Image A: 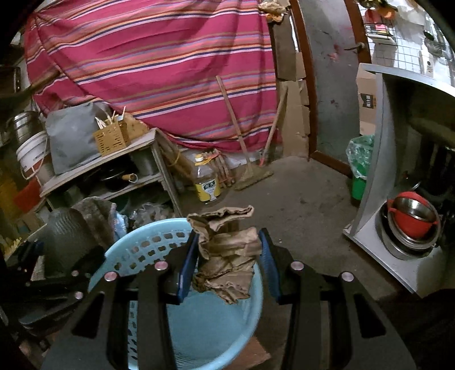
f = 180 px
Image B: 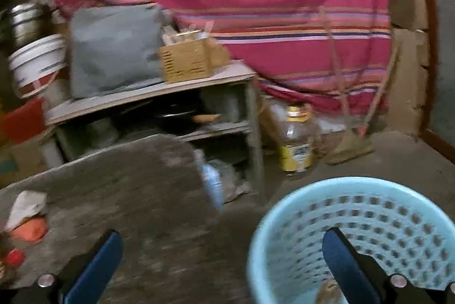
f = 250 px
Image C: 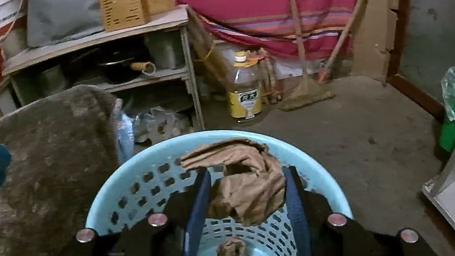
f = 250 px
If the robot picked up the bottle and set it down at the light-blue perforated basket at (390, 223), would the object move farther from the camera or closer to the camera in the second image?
closer
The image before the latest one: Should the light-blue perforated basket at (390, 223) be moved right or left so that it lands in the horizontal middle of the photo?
left
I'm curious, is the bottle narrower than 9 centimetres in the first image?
No
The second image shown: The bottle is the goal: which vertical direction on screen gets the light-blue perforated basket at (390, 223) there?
up
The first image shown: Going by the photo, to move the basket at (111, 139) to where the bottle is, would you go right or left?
right
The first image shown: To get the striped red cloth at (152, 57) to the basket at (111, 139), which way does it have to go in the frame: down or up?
down
